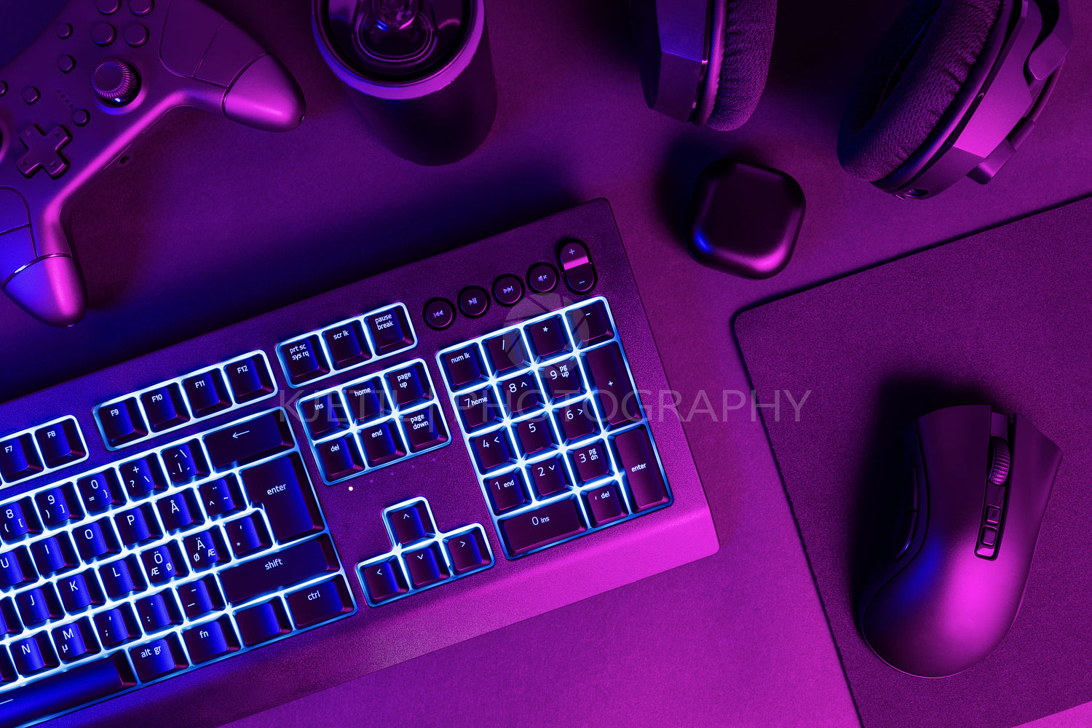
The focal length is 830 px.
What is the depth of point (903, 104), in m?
0.336
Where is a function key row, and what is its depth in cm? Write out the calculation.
Pixel: (183, 400)
Endpoints: (100, 428), (268, 371)
Size in the image = sqrt((268 - 100)**2 + (428 - 371)**2) = 177 px
Physical size ~ 7.8 cm
Distance = focal length * physical size / size in the image = 830 * 7.8 / 177 = 36.6 cm
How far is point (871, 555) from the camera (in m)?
0.385
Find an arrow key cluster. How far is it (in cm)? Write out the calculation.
Pixel: (421, 555)
Endpoints: (357, 574), (484, 533)
Size in the image = sqrt((484 - 357)**2 + (574 - 533)**2) = 133 px
Physical size ~ 5.8 cm
Distance = focal length * physical size / size in the image = 830 * 5.8 / 133 = 36.2 cm
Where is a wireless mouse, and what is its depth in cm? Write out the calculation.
Pixel: (958, 540)
Endpoints: (912, 673), (1002, 416)
Size in the image = sqrt((1002 - 912)**2 + (673 - 416)**2) = 272 px
Physical size ~ 11.9 cm
Distance = focal length * physical size / size in the image = 830 * 11.9 / 272 = 36.3 cm
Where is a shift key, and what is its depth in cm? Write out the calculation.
Pixel: (279, 570)
Endpoints: (224, 588), (333, 551)
Size in the image = sqrt((333 - 224)**2 + (588 - 551)**2) = 115 px
Physical size ~ 5.0 cm
Distance = focal length * physical size / size in the image = 830 * 5.0 / 115 = 36.1 cm
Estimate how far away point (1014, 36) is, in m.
0.315
